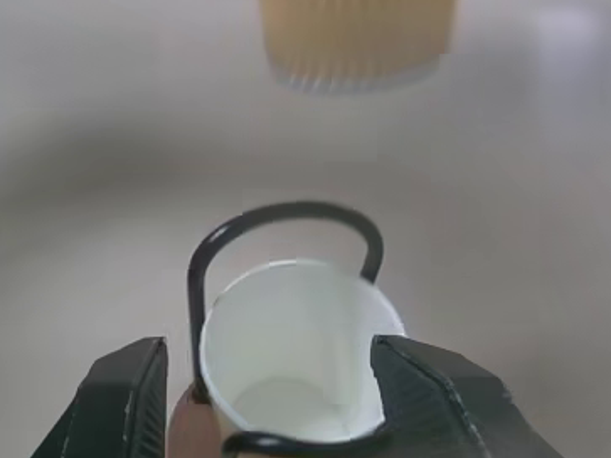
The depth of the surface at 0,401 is 29 centimeters.
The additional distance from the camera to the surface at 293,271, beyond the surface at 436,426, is 16 centimeters.
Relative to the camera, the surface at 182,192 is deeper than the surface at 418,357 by 29 centimeters.
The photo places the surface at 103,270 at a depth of 34 centimeters.
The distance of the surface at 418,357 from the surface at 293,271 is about 16 centimeters.
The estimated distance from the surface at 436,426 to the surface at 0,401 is 28 centimeters.
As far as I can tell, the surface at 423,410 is 8 centimeters from the camera.
